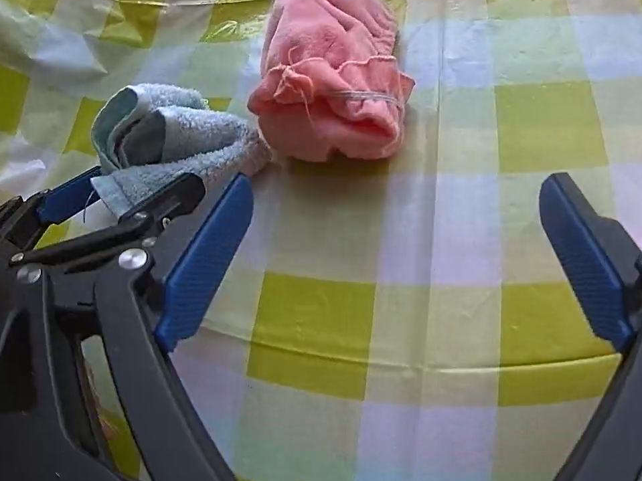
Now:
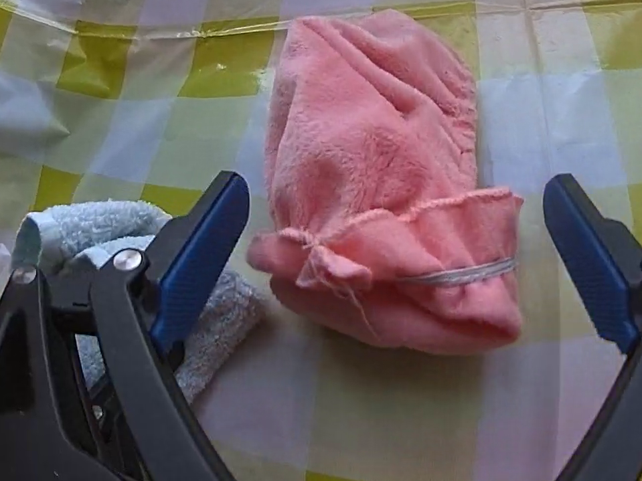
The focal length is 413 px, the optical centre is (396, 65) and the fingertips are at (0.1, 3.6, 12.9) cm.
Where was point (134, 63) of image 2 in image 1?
[164, 22]
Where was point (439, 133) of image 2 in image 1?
[364, 39]
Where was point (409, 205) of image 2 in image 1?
[339, 65]
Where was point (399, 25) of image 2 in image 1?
out of view
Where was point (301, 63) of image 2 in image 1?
[286, 0]
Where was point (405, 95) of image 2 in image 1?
[347, 19]
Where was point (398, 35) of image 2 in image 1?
out of view
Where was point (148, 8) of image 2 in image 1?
out of view
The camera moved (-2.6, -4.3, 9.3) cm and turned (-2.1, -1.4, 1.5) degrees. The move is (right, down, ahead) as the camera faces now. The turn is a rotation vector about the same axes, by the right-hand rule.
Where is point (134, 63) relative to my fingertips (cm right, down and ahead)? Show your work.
Match in image 1: (164, 22)
Lens distortion: too large to triangulate
Depth by eye ≈ 23.4 cm
Right of the camera ≈ -17.4 cm
Down from the camera ≈ -0.1 cm
Offset = (right, down, depth) - fingertips = (-17.4, -0.1, 23.4) - (0.1, 3.6, 12.9) = (-17.5, -3.7, 10.5) cm
Would closing now pinch that exact spot? no
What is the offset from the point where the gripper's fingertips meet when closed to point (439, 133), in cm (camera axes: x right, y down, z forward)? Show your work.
Match in image 1: (364, 39)
Lens distortion: small
Corrected for the turn = (364, 39) rotated by (2.1, 1.4, -1.5) degrees = (373, 25)
Disparity in y = 25 - 133 = -108 px
Pixels from centre = 25 - 65 = -40 px
Depth = (focal length * move down - pixels from centre * move ahead) / disparity = (413 * (-4.3) - (-40) * 9.3) / (-108) = (-1775.9 - (-372)) / (-108) = -1403.9 / (-108) = 13.0 cm
Right of the camera = (x - centre x) * depth / focal length = (439 - 396) * 13.0 / 413 = 1.4 cm
Down from the camera = (y - centre y) * depth / focal length = (133 - 65) * 13.0 / 413 = 2.1 cm
Offset = (right, down, depth) - fingertips = (1.4, 2.1, 13.0) - (0.1, 3.6, 12.9) = (1.3, -1.5, 0.1) cm
Would closing now pinch that exact spot? maybe
